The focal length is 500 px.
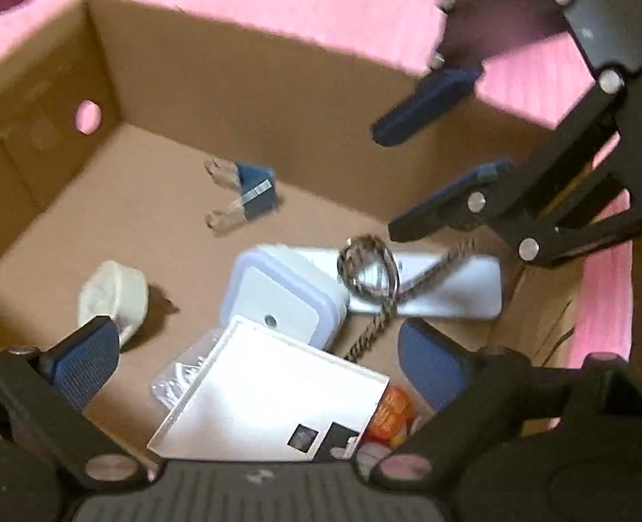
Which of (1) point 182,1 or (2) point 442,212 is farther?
(1) point 182,1

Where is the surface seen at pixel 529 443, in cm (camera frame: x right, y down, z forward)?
(3.2, 2.8, 6.9)

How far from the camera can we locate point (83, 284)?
30.9 cm

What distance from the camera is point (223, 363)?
10.00 inches

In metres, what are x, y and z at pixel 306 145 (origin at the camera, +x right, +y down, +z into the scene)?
(-0.009, -0.074, 0.320)

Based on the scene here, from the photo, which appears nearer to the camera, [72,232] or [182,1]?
[72,232]

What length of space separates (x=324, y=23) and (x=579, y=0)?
1.215ft

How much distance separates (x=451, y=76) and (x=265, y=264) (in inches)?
5.12

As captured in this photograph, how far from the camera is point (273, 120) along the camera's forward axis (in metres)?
0.31

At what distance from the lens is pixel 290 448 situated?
22.6 cm

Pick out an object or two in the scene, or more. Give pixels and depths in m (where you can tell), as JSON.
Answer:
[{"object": "matt brown cardboard box", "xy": [50, 98], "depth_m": 0.293}, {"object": "braided cord", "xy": [373, 273]}, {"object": "crinkled clear plastic bag", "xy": [174, 380]}, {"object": "smooth white paper booklet", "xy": [272, 394], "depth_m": 0.243}]

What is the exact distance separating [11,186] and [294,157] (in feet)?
0.65

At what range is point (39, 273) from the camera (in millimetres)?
310

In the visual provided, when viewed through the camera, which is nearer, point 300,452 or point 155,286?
point 300,452

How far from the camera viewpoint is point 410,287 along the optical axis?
0.30 m

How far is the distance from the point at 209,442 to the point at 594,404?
18.9 centimetres

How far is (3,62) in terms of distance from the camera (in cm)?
24.2

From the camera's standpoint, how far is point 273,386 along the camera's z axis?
24.5cm
